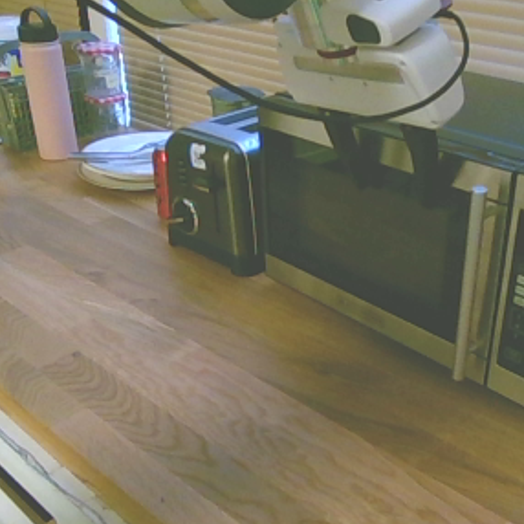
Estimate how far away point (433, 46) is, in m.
0.56
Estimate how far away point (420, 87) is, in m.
0.57
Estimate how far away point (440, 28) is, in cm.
56.6
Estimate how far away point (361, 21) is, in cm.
55.4
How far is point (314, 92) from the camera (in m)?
0.69
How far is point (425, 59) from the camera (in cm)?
55.8
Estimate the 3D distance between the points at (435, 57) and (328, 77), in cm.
12.9
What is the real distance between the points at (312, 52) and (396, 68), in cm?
10.3
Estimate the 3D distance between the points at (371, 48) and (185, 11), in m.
0.15
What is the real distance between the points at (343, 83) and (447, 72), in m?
0.11
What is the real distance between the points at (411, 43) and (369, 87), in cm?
7.6
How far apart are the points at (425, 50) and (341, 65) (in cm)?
10.4
